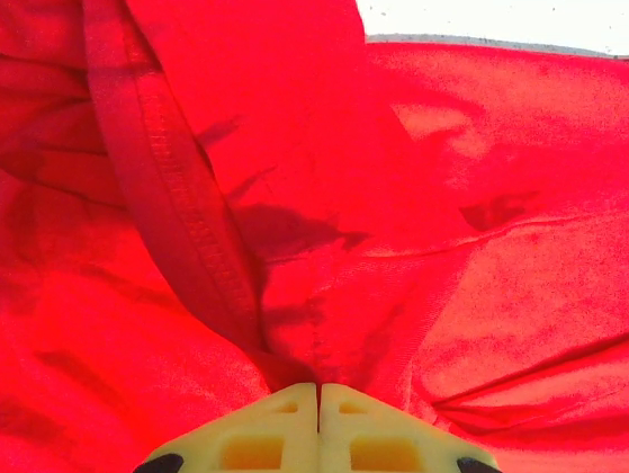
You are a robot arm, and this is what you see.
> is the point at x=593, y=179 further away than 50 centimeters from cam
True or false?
False.
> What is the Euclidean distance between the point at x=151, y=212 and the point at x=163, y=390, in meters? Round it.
Just about 0.07 meters.
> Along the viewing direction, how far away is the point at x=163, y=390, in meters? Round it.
0.16 meters, roughly.
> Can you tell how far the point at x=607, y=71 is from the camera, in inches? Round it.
Its depth is about 10 inches.
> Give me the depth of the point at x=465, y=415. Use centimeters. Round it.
Roughly 21 centimeters from the viewpoint.
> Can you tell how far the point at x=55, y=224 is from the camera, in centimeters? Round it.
Somewhere near 16 centimeters.
